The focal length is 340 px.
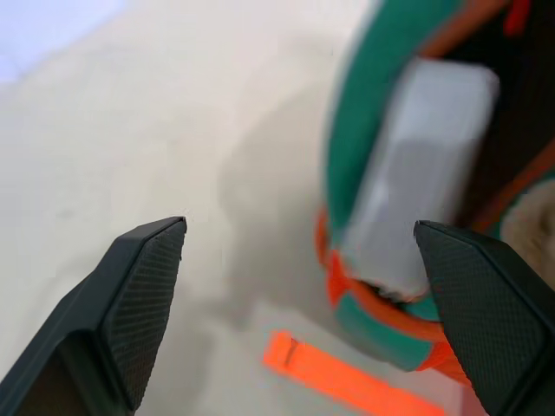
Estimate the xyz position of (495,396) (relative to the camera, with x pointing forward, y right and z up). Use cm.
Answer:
(6.8, 4.4, -3.8)

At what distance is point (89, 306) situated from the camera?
60 mm

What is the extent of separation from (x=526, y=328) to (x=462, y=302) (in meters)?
0.019

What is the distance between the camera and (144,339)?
0.072 m

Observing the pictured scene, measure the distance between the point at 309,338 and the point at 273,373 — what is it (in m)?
0.033

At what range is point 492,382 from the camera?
69 mm

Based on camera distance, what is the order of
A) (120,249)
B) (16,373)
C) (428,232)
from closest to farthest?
(16,373), (120,249), (428,232)

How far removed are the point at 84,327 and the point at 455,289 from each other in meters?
0.080

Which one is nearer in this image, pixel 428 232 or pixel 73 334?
pixel 73 334

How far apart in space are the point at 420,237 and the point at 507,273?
3.7cm

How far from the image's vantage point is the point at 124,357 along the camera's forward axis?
6.4cm

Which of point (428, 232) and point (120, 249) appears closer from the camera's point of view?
point (120, 249)

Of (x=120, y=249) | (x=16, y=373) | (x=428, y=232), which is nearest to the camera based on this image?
(x=16, y=373)

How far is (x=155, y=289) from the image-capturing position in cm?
7.8

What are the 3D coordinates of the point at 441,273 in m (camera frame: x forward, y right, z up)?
(0.090, 0.044, -0.017)

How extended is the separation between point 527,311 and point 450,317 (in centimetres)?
2.6

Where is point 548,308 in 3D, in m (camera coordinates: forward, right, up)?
(0.060, 0.048, -0.018)

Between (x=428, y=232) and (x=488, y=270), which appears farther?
(x=428, y=232)

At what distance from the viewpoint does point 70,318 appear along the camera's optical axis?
58mm

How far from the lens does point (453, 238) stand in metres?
0.084

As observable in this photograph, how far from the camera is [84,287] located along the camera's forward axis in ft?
0.211

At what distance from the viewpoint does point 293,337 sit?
237 millimetres
